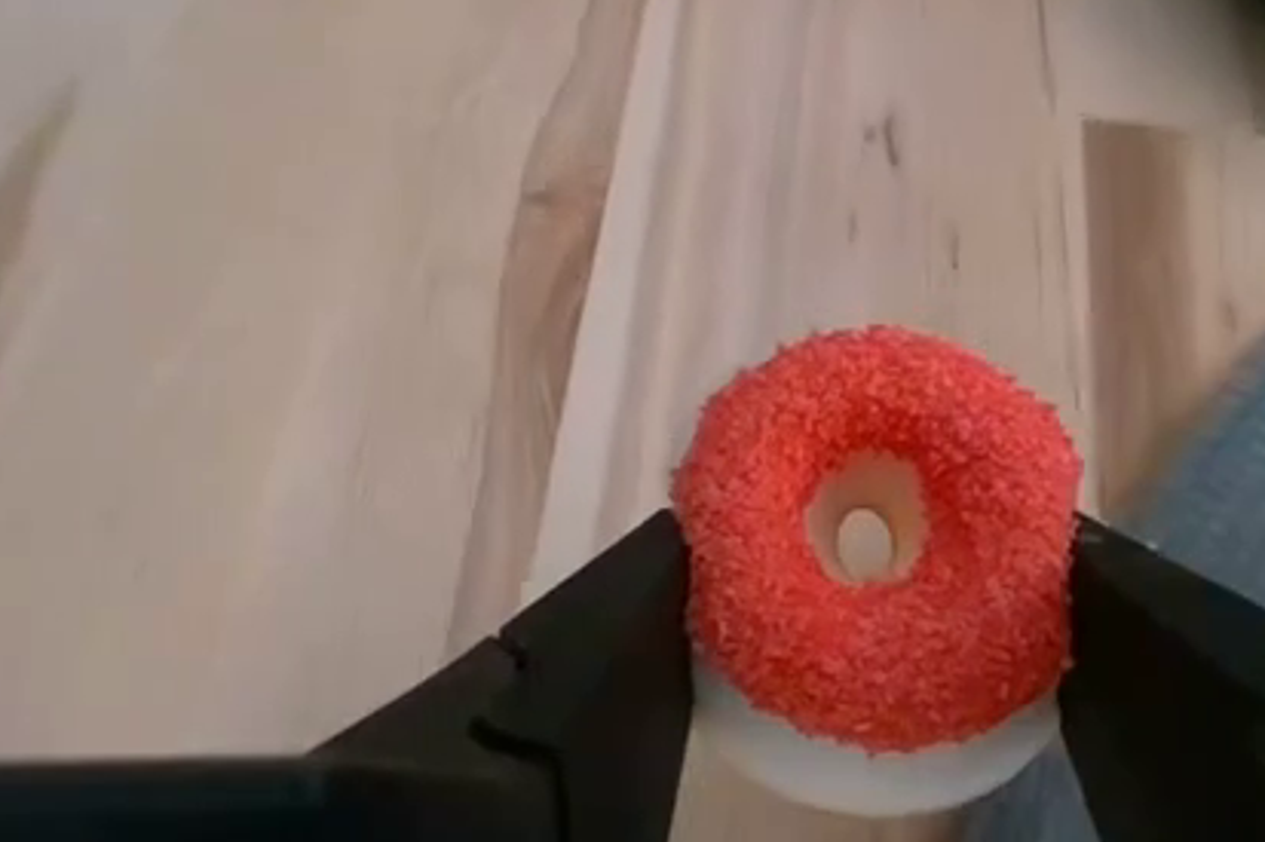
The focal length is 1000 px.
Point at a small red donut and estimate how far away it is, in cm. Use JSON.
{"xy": [898, 662], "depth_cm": 9.1}
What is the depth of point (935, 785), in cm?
9.6
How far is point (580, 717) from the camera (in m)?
0.06
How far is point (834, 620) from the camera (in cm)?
9.3
